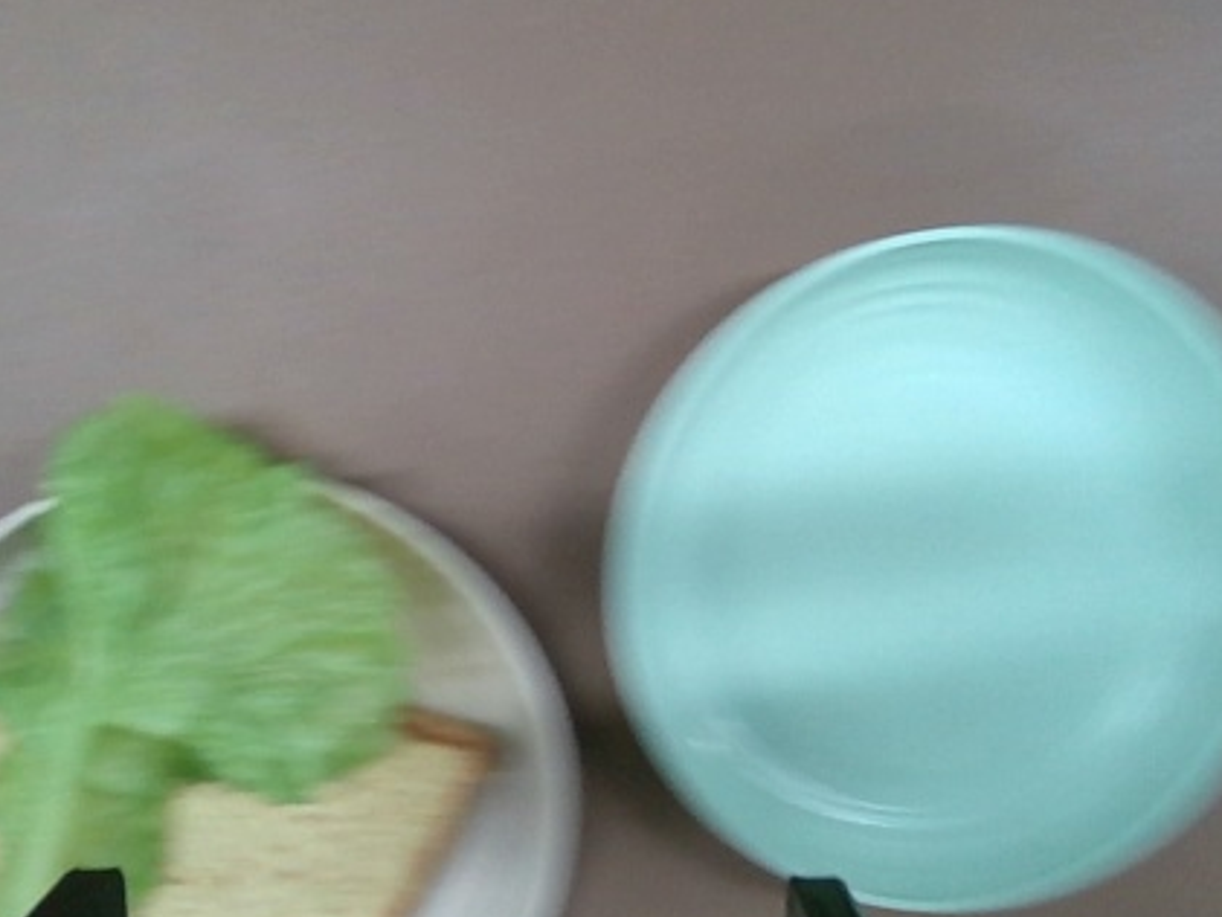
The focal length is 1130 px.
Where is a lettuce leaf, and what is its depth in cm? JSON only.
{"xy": [201, 628], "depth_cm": 28.3}
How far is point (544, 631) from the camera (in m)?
0.339
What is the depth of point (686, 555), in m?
0.328
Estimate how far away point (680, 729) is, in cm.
32.6
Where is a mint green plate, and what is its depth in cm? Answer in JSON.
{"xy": [962, 541], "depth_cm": 33.8}
